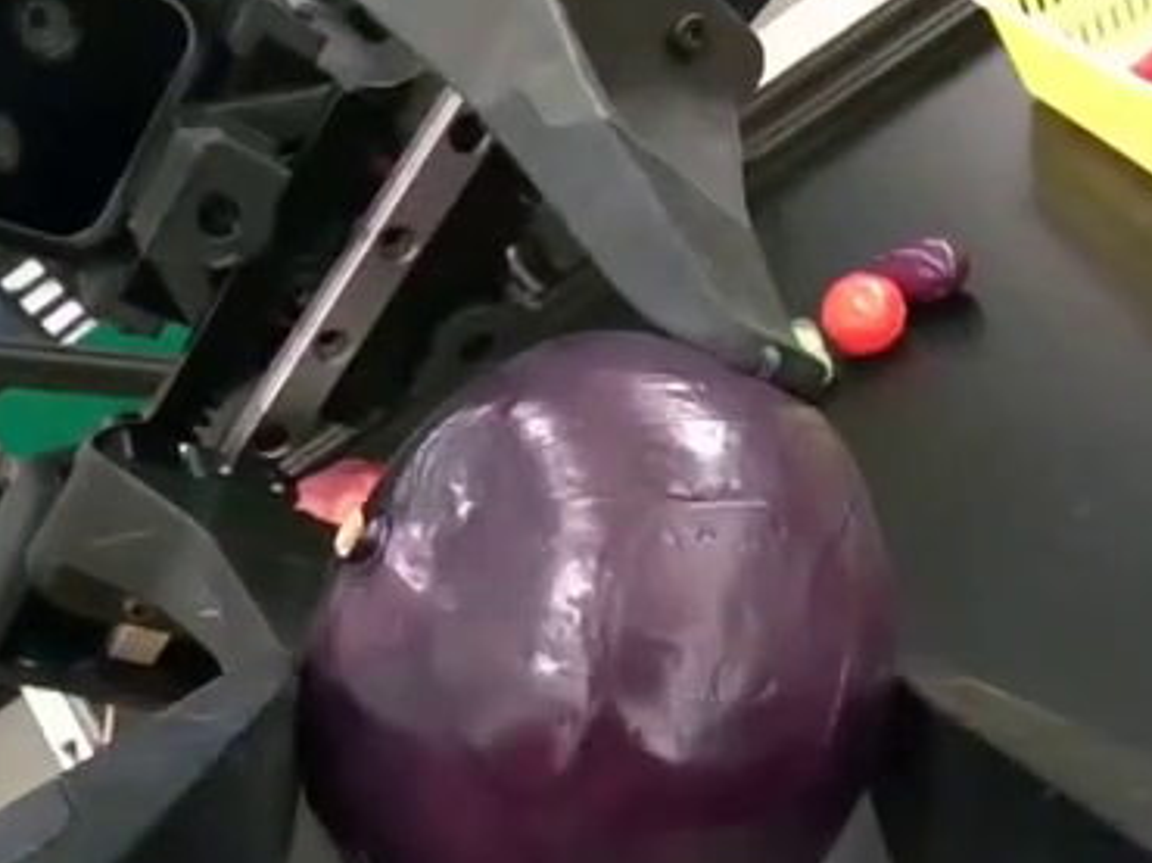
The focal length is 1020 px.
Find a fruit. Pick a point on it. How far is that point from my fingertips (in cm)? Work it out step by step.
Where the fingertips would meet: pixel (611, 707), depth ~ 10.9 cm
Fruit: pixel (596, 665), depth ~ 8.3 cm
Forward = object depth - fingertip depth = 8.3 - 10.9 = -2.6 cm
Right of the fingertips ~ -0.4 cm
Down from the fingertips ~ -0.8 cm
Distance = sqrt(forward**2 + right**2 + down**2) = sqrt((-2.6)**2 + (-0.4)**2 + (-0.8)**2) = 2.7 cm
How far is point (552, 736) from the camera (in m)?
0.083
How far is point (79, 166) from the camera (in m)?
0.153
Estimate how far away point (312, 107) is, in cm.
15.3
